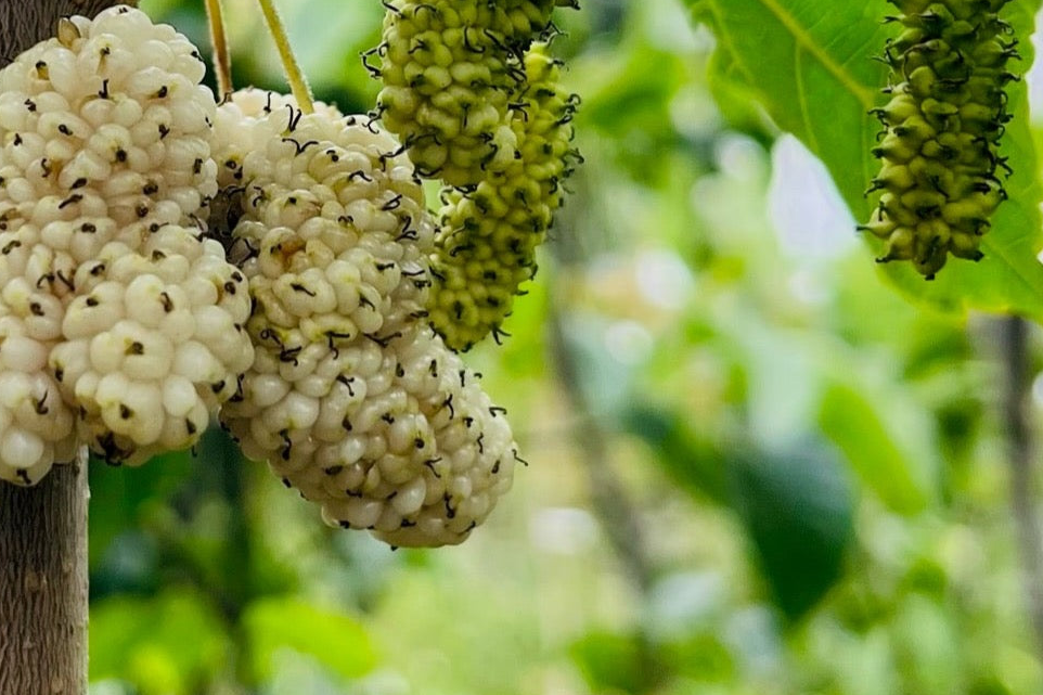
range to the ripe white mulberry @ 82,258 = 0.15 meters
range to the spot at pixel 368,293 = 0.16 meters
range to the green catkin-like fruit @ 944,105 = 0.16 meters
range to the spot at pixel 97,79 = 0.15 meters
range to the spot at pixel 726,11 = 0.21 meters
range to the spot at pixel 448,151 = 0.15 meters
